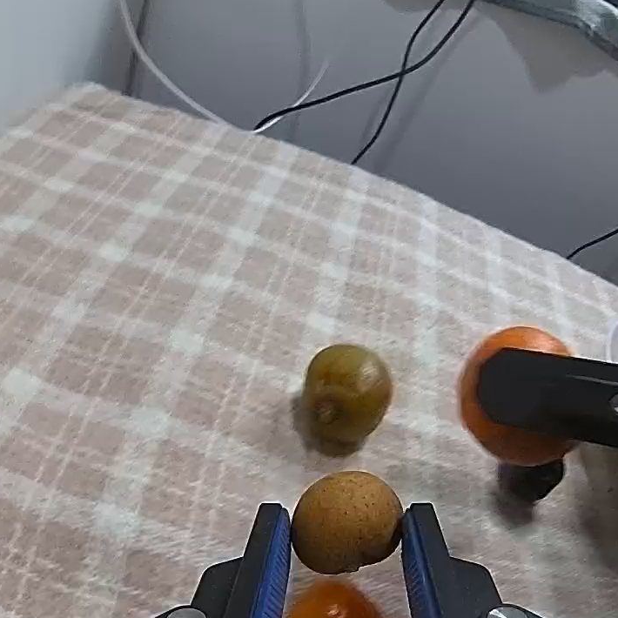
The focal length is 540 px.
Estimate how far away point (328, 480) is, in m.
0.127
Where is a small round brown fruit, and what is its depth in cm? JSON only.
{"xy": [349, 512], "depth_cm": 11.9}
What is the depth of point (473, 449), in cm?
21.4
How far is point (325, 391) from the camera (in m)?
0.179
